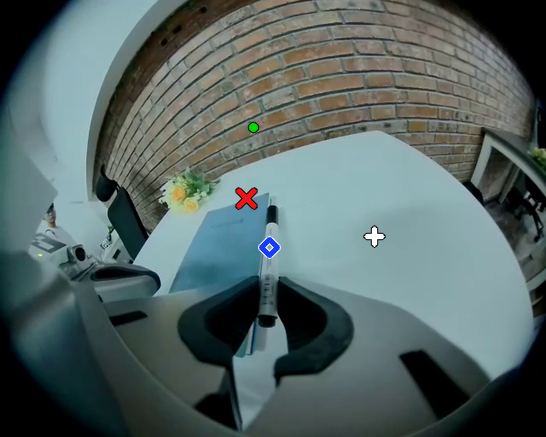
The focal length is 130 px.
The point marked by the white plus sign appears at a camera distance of 11.6 centimeters.
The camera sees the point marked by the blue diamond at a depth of 13.7 centimeters.
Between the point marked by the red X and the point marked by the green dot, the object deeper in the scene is the point marked by the green dot.
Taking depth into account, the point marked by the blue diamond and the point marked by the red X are 15.5 centimeters apart.
